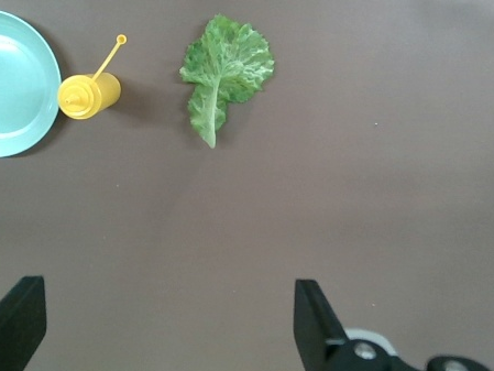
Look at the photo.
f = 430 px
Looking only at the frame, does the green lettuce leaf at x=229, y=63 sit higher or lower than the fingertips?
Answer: The green lettuce leaf at x=229, y=63 is higher in the frame.
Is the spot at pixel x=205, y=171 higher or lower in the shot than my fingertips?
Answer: The spot at pixel x=205, y=171 is higher in the shot.
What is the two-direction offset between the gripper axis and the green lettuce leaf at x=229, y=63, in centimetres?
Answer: 5 centimetres to the right and 11 centimetres up, then it's aligned.
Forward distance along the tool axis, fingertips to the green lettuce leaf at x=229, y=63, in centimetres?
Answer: Around 42 centimetres forward.
